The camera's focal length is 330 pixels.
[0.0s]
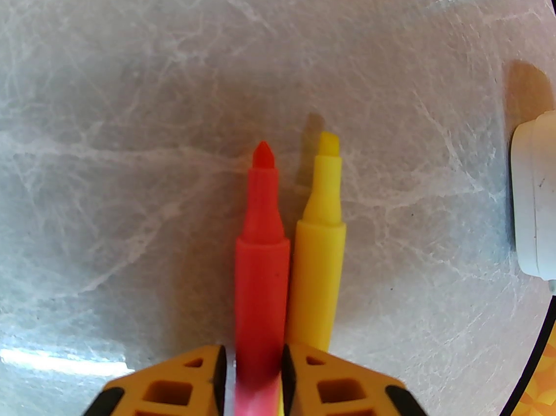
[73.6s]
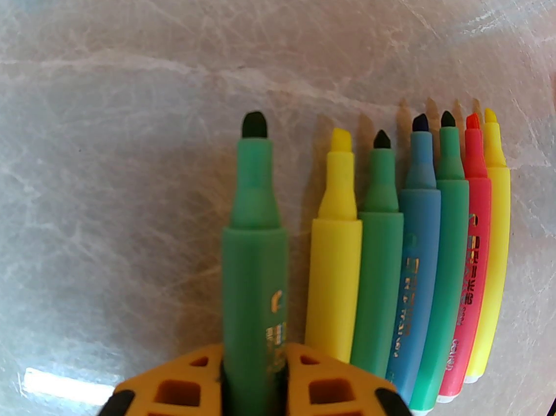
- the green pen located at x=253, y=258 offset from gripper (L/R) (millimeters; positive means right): -1
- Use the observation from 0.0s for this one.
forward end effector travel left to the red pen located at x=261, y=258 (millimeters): 6
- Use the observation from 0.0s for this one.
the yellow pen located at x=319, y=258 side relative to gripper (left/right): right
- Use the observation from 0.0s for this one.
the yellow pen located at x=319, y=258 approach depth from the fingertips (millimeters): 12
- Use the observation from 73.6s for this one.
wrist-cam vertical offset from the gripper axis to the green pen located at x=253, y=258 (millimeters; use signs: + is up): +42
